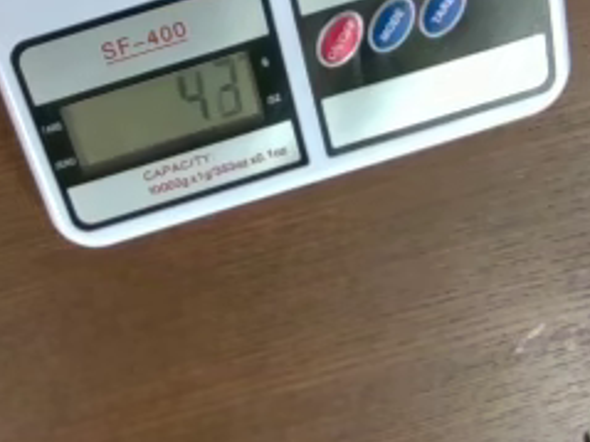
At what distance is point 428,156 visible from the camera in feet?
0.825

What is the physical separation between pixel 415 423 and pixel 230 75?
0.137m

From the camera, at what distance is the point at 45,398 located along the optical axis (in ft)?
0.825

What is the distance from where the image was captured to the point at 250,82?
0.706 feet

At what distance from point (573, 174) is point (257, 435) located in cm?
13.2

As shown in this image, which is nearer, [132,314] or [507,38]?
[507,38]

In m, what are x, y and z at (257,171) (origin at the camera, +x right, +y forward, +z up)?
(-0.011, 0.226, 0.014)

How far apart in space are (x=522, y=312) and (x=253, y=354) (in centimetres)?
8.9

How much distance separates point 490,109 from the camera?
0.234 m

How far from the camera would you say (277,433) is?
270mm

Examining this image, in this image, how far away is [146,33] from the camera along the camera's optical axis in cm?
20.4

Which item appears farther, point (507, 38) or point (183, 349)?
point (183, 349)

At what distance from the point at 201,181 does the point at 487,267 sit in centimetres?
10.1

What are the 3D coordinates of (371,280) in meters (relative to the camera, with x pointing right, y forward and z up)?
(0.023, 0.260, -0.018)

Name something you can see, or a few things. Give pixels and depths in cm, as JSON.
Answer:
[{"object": "white scale", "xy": [238, 11], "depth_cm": 20.7}]

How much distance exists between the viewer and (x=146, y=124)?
0.213m

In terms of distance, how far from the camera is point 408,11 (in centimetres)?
21.7

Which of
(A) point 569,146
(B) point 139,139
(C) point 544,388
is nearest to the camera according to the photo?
(B) point 139,139
